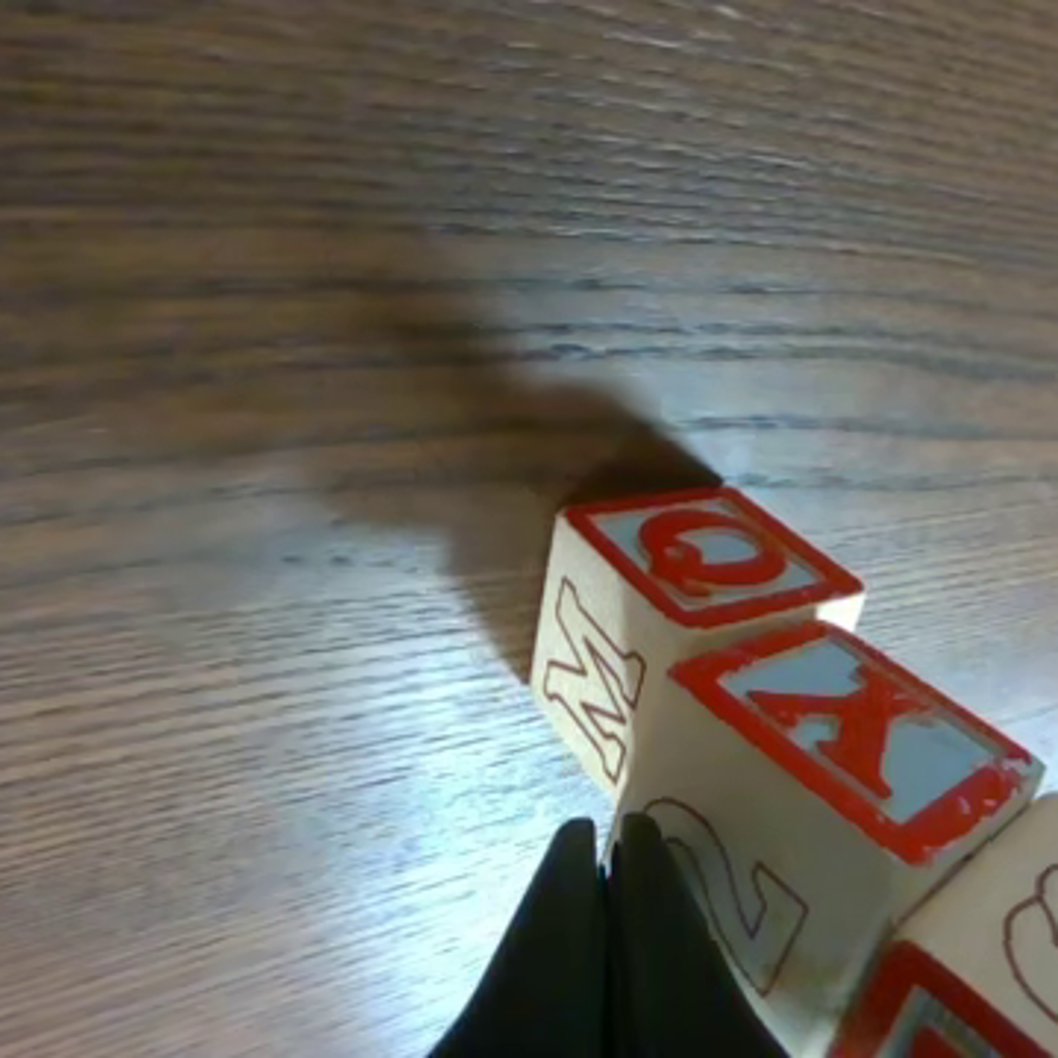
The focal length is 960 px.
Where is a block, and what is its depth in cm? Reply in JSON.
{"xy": [683, 571], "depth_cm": 11.4}
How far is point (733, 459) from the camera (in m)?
0.138
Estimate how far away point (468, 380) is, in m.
0.109
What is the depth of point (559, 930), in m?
0.071
